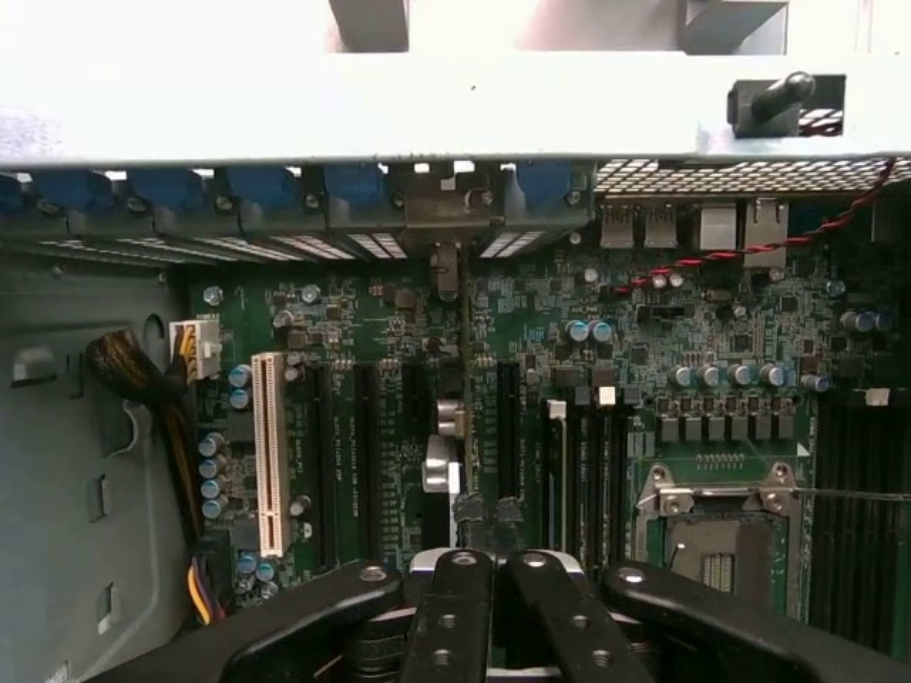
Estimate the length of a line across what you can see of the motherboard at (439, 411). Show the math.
Physical span ~ 28.8 cm
Edge pixels: (198, 406), (847, 422)
Span in the image = sqrt((847 - 198)**2 + (422 - 406)**2) = 649 px
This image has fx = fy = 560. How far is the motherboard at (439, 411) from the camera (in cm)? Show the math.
Depth = focal length * physical span / span in the image = 560 * 28.8 / 649 = 24.9 cm
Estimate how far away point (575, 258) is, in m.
0.240
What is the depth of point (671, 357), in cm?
24.6
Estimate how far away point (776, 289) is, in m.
0.245
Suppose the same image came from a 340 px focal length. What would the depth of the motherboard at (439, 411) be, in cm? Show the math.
Depth = focal length * physical span / span in the image = 340 * 28.8 / 649 = 15.1 cm
